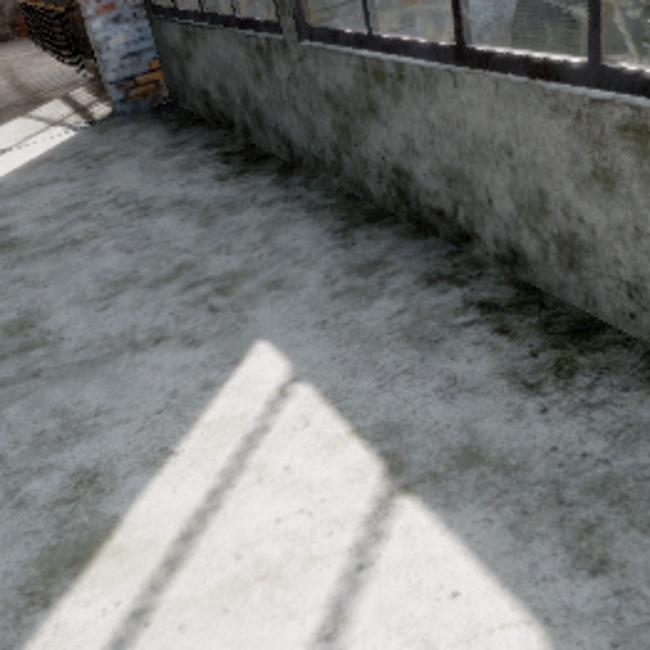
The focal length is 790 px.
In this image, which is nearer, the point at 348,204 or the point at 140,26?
the point at 348,204

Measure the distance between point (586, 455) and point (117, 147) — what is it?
16.6 feet

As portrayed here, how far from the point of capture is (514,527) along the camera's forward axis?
2.10 meters

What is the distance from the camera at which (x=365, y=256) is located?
367 cm

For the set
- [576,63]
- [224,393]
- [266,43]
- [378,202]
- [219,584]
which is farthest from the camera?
[266,43]

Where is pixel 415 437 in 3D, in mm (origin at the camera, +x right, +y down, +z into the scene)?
(274, 343, 2482)

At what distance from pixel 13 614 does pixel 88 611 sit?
221 mm

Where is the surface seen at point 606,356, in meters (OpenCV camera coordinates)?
(0.92, 0.10, 2.67)

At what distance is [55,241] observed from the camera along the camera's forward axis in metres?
4.65

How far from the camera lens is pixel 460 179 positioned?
3.34 meters

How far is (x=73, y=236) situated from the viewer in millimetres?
4670

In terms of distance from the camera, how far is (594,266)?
2785mm

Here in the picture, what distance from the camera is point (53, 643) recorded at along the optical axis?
6.64 ft

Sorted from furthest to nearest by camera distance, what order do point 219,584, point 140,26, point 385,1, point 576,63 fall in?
point 385,1 > point 140,26 > point 576,63 > point 219,584

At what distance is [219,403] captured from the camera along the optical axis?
284 cm

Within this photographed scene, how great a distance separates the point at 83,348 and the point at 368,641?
202cm

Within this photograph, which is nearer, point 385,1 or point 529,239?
point 529,239

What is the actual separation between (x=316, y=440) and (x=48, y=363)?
1.41m

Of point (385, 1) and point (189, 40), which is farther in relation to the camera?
point (385, 1)

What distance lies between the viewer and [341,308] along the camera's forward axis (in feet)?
10.8

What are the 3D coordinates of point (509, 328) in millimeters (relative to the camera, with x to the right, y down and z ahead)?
(663, 7, 2920)

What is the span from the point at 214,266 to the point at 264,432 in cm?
145

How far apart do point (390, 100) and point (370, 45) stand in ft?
0.91
